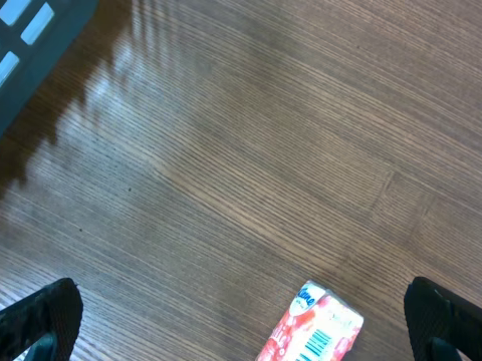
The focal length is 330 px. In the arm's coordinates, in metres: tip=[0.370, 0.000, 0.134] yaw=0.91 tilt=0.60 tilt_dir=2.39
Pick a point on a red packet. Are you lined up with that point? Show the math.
Red packet: at (316, 330)
Spot straight below the gripper: (230, 254)
Gap right in the picture: about 0.049 m
Gap up in the picture: about -0.039 m
Picture right, in the arm's axes = (cos(yaw), sin(yaw)) = (cos(0.91), sin(0.91)) = (0.614, 0.790)
Picture up, in the arm's axes = (-sin(yaw), cos(yaw)) = (-0.790, 0.614)
Move = gap right * picture right + gap up * picture up = 0.049 * (0.614, 0.790) + (-0.039) * (-0.790, 0.614) = (0.061, 0.015) m
Goal = tip + move = (0.370, 0.000) + (0.061, 0.015) = (0.431, 0.015) m
Distance to move = sqrt(0.061^2 + 0.015^2) = 0.063 m
Lined up (within 0.02 m)? 0.063 >= 0.02, so no
